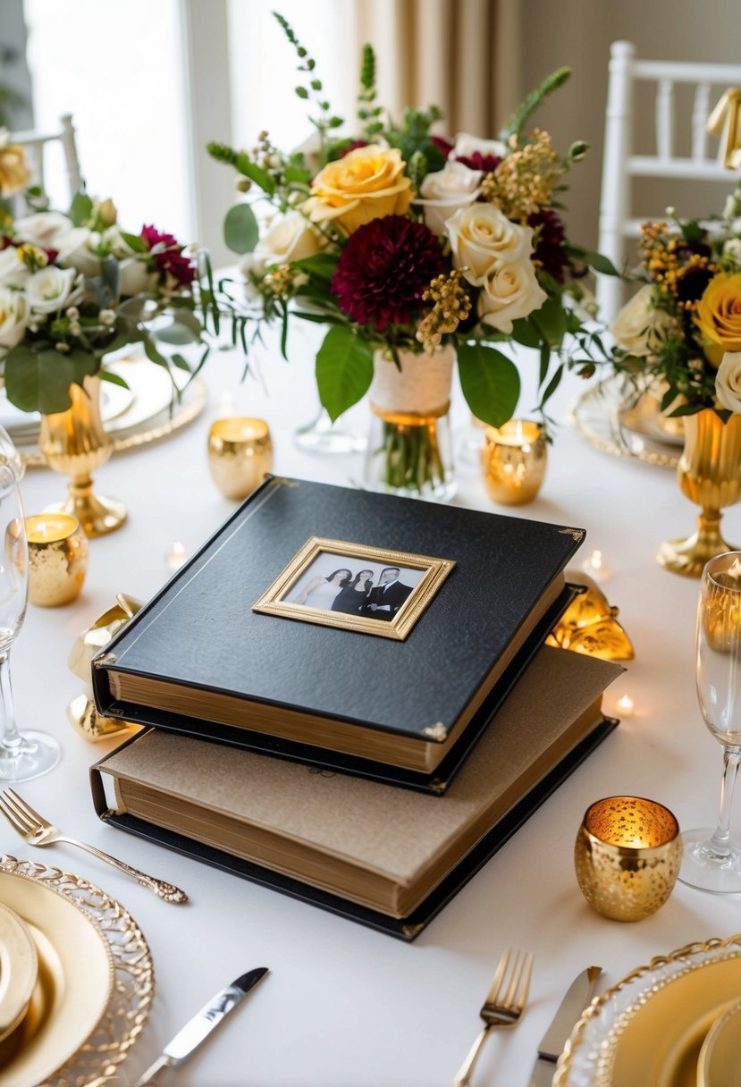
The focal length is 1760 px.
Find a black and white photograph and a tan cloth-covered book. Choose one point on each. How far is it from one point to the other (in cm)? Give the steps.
Black and white photograph: pixel (356, 587), depth ≈ 122.6 cm
Tan cloth-covered book: pixel (361, 812), depth ≈ 110.7 cm
Gap in the image plane ≈ 13.8 cm
Depth gap = 122.6 - 110.7 = 11.9 cm
Distance = √(gap in the image plane² + depth gap²) = √(13.8² + 11.9²) = 18.2 cm
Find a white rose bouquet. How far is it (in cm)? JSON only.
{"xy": [414, 247], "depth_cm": 135.6}
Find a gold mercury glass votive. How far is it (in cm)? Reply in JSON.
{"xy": [627, 856], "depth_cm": 108.1}
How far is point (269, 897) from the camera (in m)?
1.13
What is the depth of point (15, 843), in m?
1.17
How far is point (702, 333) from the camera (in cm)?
135.6
